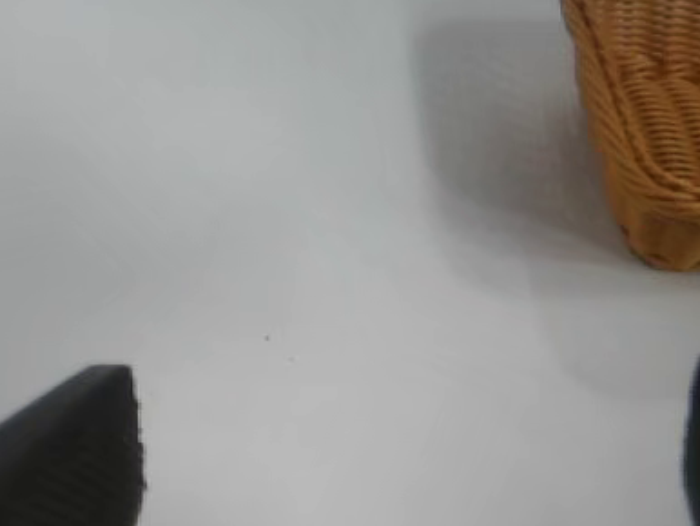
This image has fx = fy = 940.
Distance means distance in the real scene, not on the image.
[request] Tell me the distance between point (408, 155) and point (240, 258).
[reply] 10.5 cm
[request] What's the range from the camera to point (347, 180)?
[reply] 46.5 cm
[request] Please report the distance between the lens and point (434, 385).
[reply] 39.7 cm
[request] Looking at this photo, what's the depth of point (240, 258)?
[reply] 43.5 cm
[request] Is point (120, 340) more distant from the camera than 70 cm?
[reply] No
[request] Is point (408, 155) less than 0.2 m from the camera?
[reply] No
